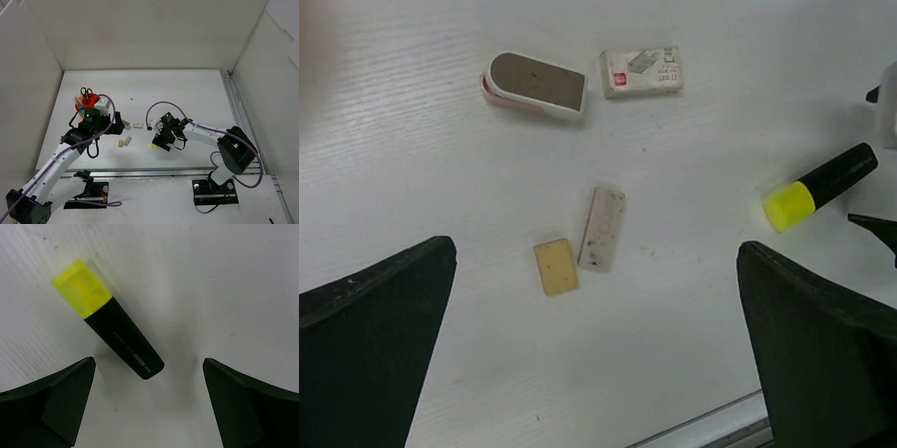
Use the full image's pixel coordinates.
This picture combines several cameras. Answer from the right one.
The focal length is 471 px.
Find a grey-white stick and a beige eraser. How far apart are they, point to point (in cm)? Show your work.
Grey-white stick: at (603, 227), depth ≈ 30.9 cm
Beige eraser: at (554, 266), depth ≈ 29.9 cm
Difference across the image ≈ 3.9 cm
Depth difference = 30.9 - 29.9 = 1.0 cm
Straight-line distance = sqrt(difference across the image^2 + depth difference^2) = sqrt(3.9^2 + 1.0^2) = 4.0 cm
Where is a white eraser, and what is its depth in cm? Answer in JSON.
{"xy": [642, 72], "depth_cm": 31.6}
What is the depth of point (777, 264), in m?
0.117
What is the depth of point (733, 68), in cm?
35.1
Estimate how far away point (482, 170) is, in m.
0.302
